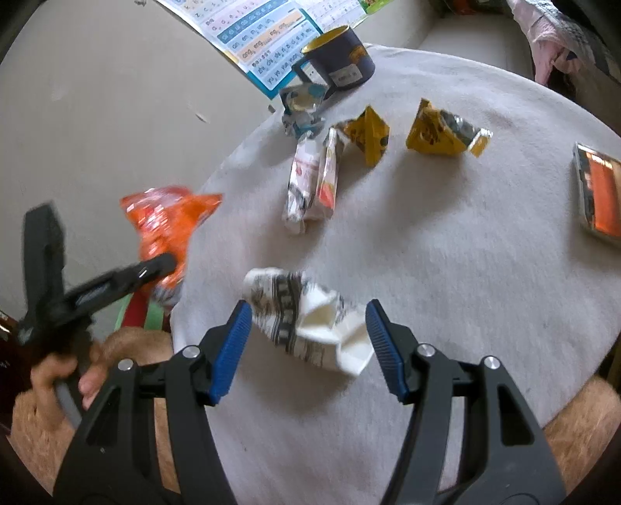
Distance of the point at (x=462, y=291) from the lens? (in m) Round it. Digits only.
0.12
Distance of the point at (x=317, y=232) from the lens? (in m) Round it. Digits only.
0.20
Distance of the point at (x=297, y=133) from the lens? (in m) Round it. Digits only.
0.28
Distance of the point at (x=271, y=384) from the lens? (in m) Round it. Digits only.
0.16
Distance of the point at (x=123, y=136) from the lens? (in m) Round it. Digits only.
0.42
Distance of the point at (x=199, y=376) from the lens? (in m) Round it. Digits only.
0.07
